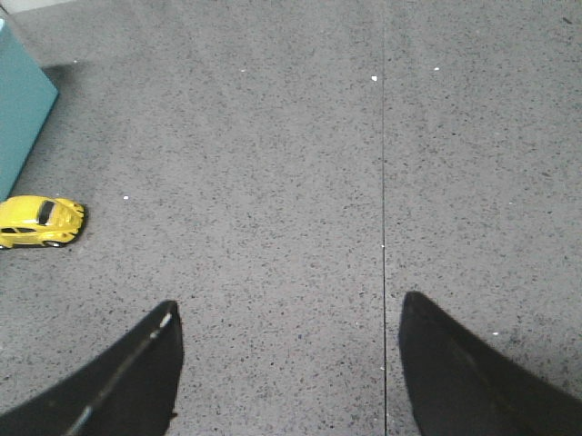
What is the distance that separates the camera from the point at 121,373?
7.9 centimetres

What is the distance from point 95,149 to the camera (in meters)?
0.505

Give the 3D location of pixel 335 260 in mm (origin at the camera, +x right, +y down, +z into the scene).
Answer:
(38, 43, 361)

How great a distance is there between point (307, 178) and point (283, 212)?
40 mm

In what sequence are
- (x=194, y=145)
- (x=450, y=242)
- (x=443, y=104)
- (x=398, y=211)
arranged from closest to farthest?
1. (x=450, y=242)
2. (x=398, y=211)
3. (x=443, y=104)
4. (x=194, y=145)

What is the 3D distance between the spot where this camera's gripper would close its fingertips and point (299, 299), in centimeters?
23.9

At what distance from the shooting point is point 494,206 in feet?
1.143

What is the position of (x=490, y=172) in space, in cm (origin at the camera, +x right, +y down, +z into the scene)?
(16.4, -2.9, 36.4)

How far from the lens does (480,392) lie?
0.072 metres

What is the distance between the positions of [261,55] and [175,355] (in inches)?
17.98

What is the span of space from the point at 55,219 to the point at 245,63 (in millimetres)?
260

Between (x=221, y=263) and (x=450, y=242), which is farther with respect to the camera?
(x=221, y=263)

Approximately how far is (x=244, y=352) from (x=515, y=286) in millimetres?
202

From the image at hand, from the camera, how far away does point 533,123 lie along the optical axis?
1.235 ft

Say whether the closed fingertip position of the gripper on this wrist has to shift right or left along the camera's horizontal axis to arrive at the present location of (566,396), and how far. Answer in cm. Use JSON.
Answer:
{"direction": "right", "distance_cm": 4.0}

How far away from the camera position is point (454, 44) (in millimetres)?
444

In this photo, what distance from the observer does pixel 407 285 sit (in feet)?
1.101

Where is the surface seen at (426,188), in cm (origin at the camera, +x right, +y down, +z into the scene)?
(11.4, -1.6, 37.2)

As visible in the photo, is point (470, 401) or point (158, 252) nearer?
point (470, 401)

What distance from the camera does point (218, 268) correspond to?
15.19 inches

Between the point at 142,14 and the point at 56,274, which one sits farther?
the point at 142,14

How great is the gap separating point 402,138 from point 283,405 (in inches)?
9.60

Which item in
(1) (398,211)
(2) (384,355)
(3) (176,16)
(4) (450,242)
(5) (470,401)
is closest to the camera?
(5) (470,401)

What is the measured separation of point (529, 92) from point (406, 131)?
108 mm

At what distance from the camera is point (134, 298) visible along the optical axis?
1.291 feet

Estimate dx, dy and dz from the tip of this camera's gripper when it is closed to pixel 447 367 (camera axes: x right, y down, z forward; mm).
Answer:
(27, -2, -31)

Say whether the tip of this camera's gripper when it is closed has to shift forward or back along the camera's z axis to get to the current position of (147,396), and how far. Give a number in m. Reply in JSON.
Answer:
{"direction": "back", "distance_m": 0.028}
